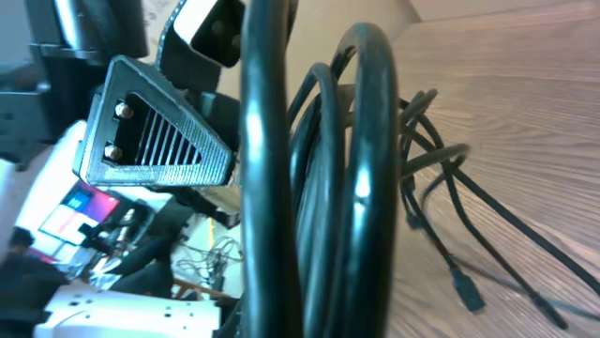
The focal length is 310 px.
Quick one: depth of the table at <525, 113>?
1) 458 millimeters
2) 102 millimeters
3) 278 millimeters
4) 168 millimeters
1

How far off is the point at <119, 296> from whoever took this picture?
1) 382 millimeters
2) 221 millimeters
1

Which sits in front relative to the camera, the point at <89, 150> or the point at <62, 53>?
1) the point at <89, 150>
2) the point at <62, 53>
1

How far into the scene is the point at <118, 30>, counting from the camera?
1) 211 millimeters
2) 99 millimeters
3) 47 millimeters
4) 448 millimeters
1

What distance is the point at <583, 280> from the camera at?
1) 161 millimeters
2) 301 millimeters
2

